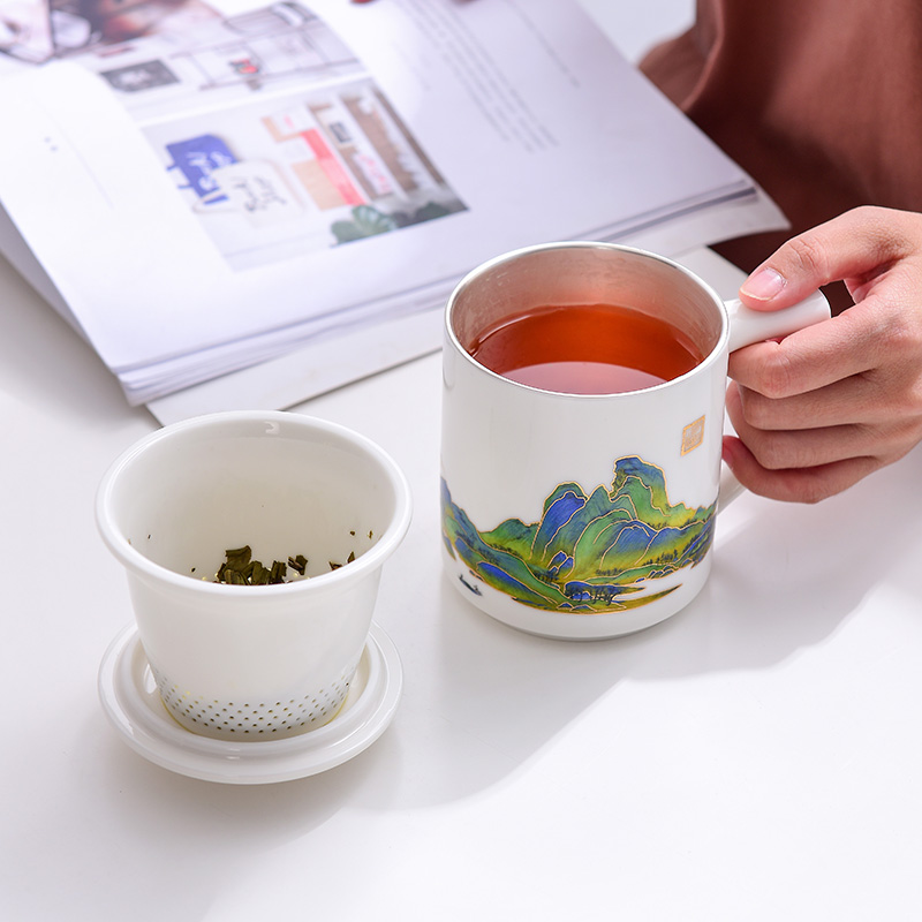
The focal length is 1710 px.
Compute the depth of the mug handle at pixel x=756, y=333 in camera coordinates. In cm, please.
52.4
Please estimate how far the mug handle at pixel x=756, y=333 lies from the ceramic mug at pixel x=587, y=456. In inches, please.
2.9
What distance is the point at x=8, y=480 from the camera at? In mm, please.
592
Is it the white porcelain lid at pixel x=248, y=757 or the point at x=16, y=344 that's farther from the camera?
point at x=16, y=344
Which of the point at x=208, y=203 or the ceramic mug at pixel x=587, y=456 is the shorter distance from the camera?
ceramic mug at pixel x=587, y=456
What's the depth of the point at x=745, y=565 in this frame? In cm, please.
57.7
